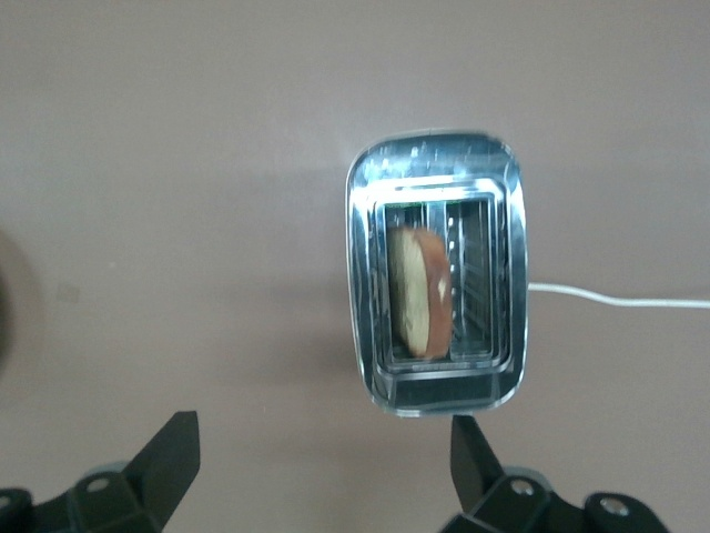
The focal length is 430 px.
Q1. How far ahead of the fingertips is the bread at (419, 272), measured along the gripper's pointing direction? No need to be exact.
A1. 7 in

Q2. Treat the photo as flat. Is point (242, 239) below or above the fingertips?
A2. Above

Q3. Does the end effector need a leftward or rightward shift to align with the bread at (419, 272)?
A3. Right

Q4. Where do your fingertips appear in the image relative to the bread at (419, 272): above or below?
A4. Below

